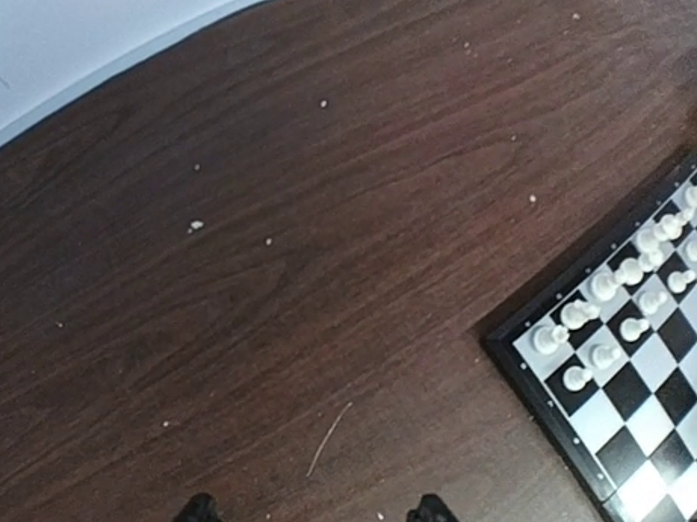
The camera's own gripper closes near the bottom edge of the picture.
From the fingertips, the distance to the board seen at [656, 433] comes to thirty-one centimetres.
